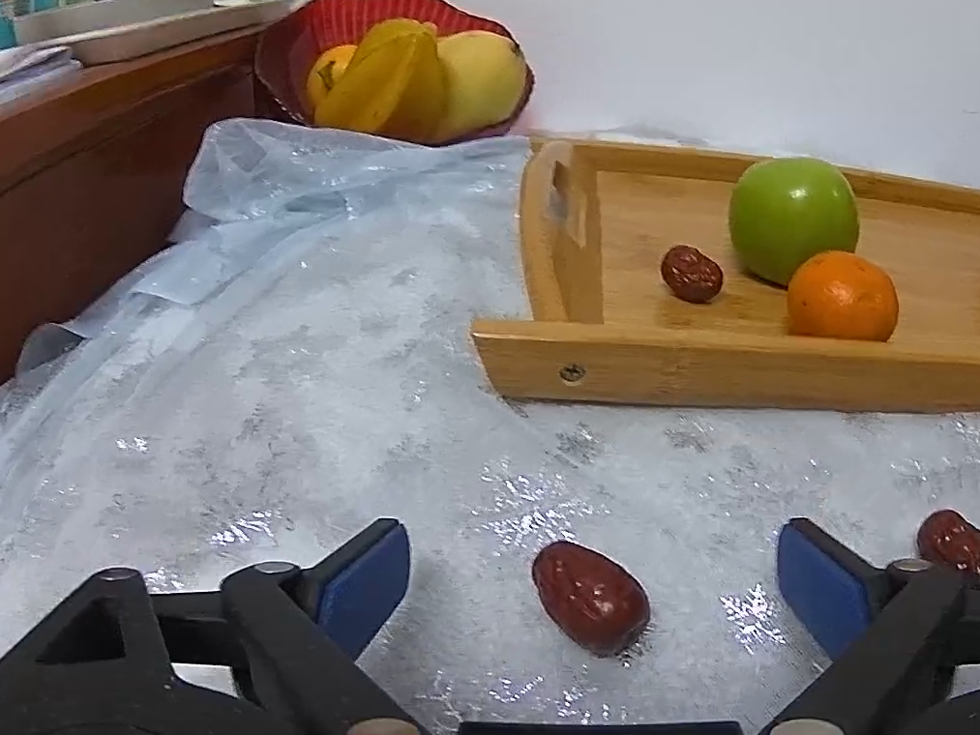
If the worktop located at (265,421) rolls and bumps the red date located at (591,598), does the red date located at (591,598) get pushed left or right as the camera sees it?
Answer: right
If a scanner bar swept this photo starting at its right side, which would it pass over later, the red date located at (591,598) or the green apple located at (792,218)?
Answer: the red date
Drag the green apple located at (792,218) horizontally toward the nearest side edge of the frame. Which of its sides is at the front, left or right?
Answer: right
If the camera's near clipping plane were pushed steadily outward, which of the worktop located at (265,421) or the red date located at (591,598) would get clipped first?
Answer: the red date
